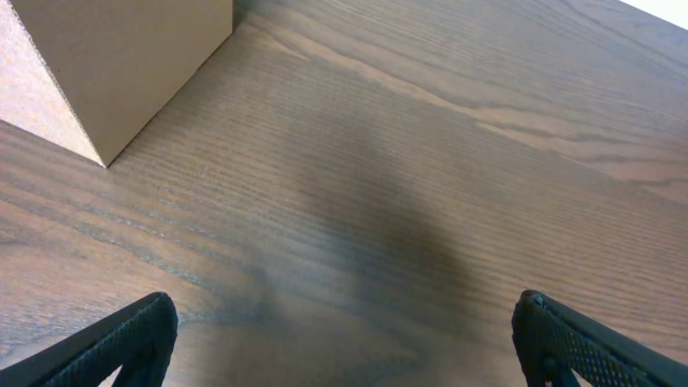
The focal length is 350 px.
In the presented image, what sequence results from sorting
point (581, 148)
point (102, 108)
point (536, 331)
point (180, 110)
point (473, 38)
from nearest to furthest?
point (536, 331), point (102, 108), point (180, 110), point (581, 148), point (473, 38)

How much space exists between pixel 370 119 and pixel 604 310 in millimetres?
197

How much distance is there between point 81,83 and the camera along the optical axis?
0.478 ft

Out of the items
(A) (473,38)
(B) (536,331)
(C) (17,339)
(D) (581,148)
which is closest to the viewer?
(B) (536,331)

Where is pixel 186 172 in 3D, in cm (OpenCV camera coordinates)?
(-8.5, -1.1, 19.1)

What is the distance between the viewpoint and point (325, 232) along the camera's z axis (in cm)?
19.6

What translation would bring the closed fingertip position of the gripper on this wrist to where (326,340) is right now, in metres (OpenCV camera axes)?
(-0.007, 0.037, 0.074)

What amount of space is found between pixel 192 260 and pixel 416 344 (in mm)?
121

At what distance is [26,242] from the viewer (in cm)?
15.5

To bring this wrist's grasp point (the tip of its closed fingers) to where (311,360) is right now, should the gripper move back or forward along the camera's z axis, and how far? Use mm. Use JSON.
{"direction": "forward", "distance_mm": 68}

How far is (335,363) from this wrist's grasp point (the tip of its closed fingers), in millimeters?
85

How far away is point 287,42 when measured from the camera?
263 millimetres

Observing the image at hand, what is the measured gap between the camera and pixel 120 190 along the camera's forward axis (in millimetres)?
177

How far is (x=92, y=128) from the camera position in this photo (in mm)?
161

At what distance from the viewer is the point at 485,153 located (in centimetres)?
26.2

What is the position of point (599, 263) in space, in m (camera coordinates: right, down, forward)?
(0.179, 0.050, 0.239)

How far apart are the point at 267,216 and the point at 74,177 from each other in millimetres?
98

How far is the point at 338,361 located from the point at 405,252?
0.071 meters

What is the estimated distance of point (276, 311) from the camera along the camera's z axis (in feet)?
0.557

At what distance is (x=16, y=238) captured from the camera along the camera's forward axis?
15.5 centimetres

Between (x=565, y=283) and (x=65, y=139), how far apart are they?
0.300 metres

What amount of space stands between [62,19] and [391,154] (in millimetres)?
179

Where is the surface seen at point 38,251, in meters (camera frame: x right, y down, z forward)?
(-0.136, 0.027, 0.155)

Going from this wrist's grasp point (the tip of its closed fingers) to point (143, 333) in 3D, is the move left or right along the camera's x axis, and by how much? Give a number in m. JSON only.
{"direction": "left", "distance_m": 0.048}

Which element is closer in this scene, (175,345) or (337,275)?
(175,345)

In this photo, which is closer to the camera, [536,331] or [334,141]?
[536,331]

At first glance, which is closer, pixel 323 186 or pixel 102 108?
pixel 102 108
